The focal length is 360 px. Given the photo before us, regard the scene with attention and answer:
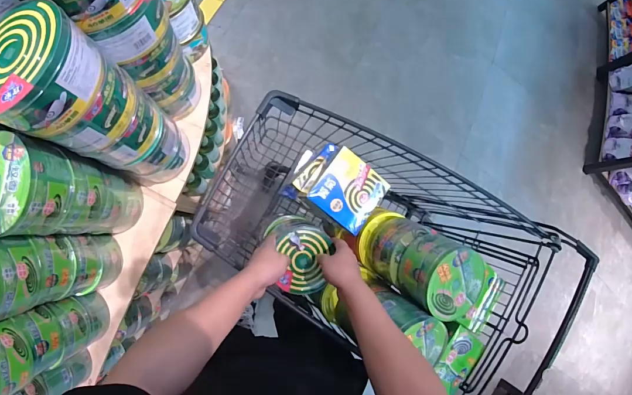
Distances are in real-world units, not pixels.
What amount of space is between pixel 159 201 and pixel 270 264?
32.3cm

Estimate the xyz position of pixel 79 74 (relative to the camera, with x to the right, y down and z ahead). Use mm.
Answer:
(-228, -135, 290)

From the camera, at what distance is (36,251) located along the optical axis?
0.392 m

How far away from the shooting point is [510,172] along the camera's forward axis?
153.4 centimetres

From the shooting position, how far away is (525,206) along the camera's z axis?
1459mm

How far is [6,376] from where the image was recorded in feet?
0.995

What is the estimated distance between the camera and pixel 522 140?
1.560 meters

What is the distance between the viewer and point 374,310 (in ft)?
1.671

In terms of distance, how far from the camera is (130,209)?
0.652 m

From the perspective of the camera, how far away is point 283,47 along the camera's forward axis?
1420mm

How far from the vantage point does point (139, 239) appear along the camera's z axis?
70.6 cm

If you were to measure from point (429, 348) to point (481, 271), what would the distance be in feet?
0.541

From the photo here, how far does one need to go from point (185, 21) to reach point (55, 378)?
767mm

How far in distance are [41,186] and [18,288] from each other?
147 millimetres

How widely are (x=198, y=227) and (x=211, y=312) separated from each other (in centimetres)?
26.2

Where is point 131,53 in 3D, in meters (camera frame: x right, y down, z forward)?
(-0.242, -0.211, 0.424)

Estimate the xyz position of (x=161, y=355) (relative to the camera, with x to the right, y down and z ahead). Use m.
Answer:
(-0.175, 0.180, 0.357)
